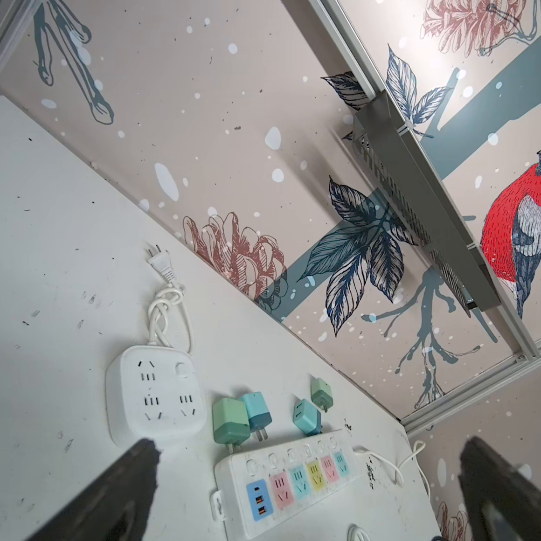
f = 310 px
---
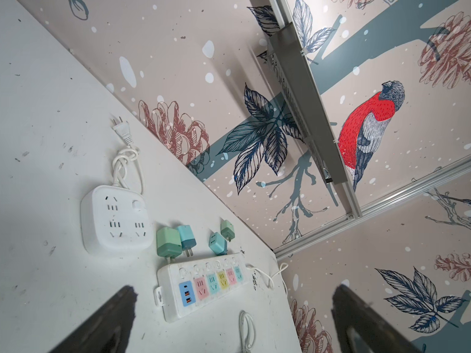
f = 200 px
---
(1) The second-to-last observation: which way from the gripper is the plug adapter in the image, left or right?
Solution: left
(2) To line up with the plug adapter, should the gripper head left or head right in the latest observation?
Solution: left
